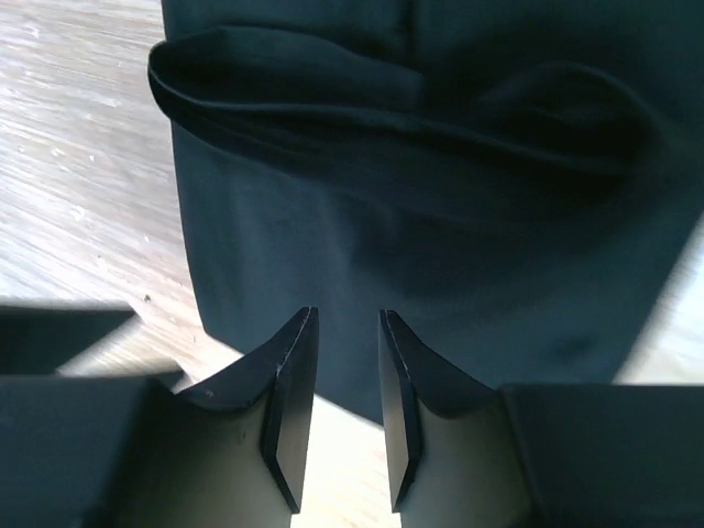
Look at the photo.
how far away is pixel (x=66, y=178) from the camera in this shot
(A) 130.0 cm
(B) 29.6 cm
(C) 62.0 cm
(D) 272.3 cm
B
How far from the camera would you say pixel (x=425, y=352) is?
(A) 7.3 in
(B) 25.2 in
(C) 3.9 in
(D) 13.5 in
C
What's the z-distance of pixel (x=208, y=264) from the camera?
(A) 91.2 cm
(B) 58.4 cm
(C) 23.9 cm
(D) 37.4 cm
C
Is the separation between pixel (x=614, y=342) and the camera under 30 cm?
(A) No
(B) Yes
B
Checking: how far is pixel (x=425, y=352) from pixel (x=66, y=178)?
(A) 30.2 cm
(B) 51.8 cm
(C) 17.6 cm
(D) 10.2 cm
A
